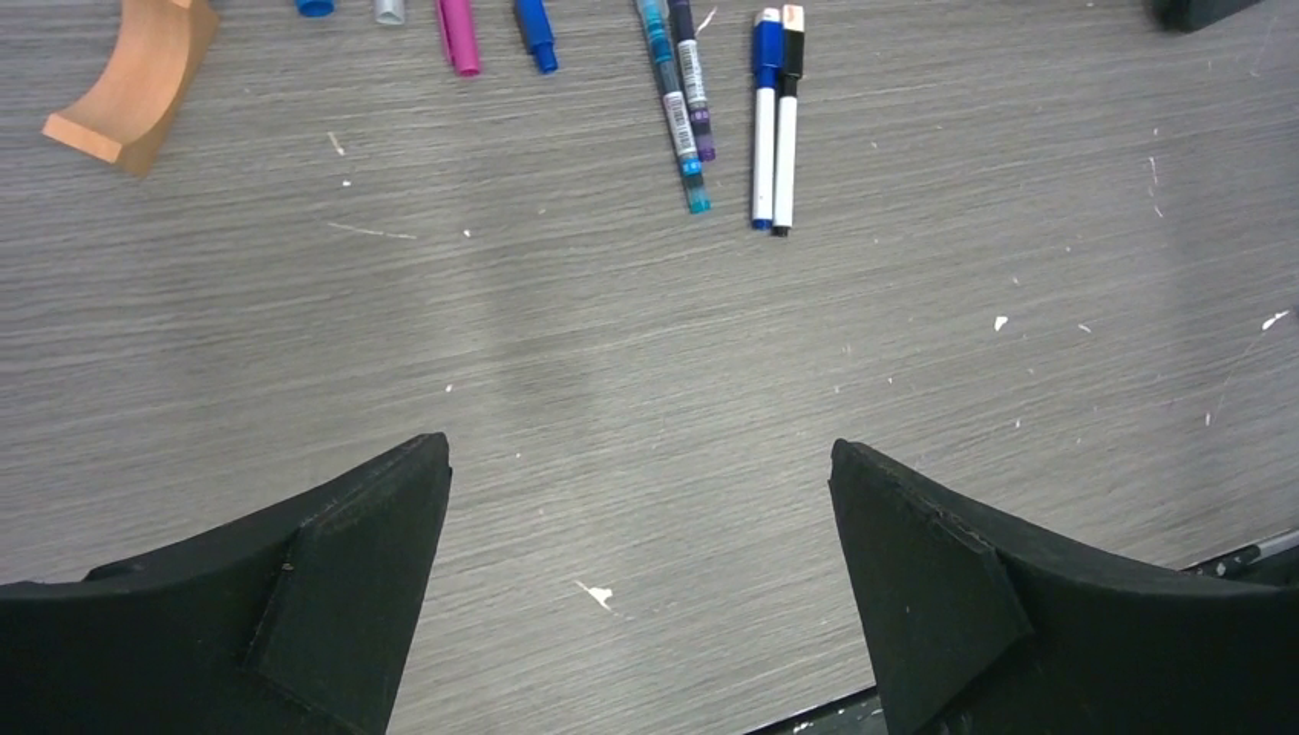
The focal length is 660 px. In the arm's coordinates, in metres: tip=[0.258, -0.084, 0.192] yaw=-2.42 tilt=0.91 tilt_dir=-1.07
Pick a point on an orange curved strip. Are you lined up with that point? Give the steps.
Orange curved strip: pixel (115, 123)
Going straight down, the gripper lands at: (544, 412)
Gap right in the picture ~ -0.170 m
Gap up in the picture ~ 0.116 m
Picture right, in the arm's axes = (cos(yaw), sin(yaw)) = (cos(-2.42), sin(-2.42)) = (-0.751, -0.661)
Picture up, in the arm's axes = (-sin(yaw), cos(yaw)) = (0.661, -0.751)
Move = gap right * picture right + gap up * picture up = -0.170 * (-0.751, -0.661) + 0.116 * (0.661, -0.751) = (0.204, 0.025) m
Goal = tip + move = (0.258, -0.084) + (0.204, 0.025) = (0.462, -0.059) m
Length of the move = sqrt(0.204**2 + 0.025**2) = 0.206 m
Lined up (within 0.02 m)? 0.206 >= 0.02, so no
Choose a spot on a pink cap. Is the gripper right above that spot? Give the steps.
Pink cap: pixel (461, 62)
Going straight down, the gripper lands at: (544, 412)
Gap right in the picture ~ -0.039 m
Gap up in the picture ~ 0.158 m
Picture right, in the arm's axes = (cos(yaw), sin(yaw)) = (cos(-2.42), sin(-2.42)) = (-0.751, -0.661)
Picture up, in the arm's axes = (-sin(yaw), cos(yaw)) = (0.661, -0.751)
Move = gap right * picture right + gap up * picture up = -0.039 * (-0.751, -0.661) + 0.158 * (0.661, -0.751) = (0.134, -0.093) m
Goal = tip + move = (0.258, -0.084) + (0.134, -0.093) = (0.392, -0.177) m
Length of the move = sqrt(0.134**2 + (-0.093)**2) = 0.163 m
Lined up (within 0.02 m)? 0.163 >= 0.02, so no
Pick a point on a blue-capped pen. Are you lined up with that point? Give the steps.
Blue-capped pen: pixel (538, 39)
Going straight down, the gripper lands at: (544, 412)
Gap right in the picture ~ -0.005 m
Gap up in the picture ~ 0.171 m
Picture right, in the arm's axes = (cos(yaw), sin(yaw)) = (cos(-2.42), sin(-2.42)) = (-0.751, -0.661)
Picture up, in the arm's axes = (-sin(yaw), cos(yaw)) = (0.661, -0.751)
Move = gap right * picture right + gap up * picture up = -0.005 * (-0.751, -0.661) + 0.171 * (0.661, -0.751) = (0.117, -0.125) m
Goal = tip + move = (0.258, -0.084) + (0.117, -0.125) = (0.375, -0.209) m
Length of the move = sqrt(0.117**2 + (-0.125)**2) = 0.171 m
Lined up (within 0.02 m)? 0.171 >= 0.02, so no
